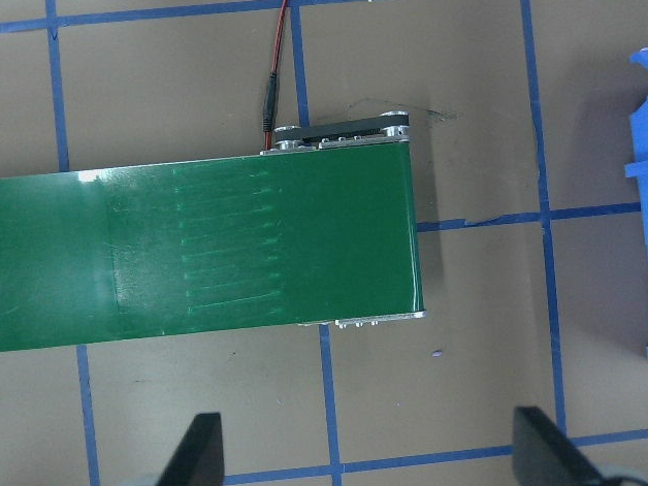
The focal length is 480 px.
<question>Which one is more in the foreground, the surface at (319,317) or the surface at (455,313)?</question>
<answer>the surface at (319,317)</answer>
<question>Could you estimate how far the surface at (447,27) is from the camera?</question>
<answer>479 mm</answer>
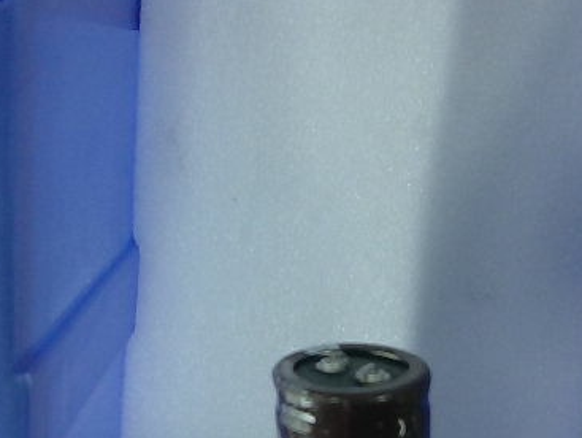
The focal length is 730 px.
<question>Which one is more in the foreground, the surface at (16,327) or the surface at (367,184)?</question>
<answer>the surface at (16,327)</answer>
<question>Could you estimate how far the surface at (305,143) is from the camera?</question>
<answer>252 mm</answer>
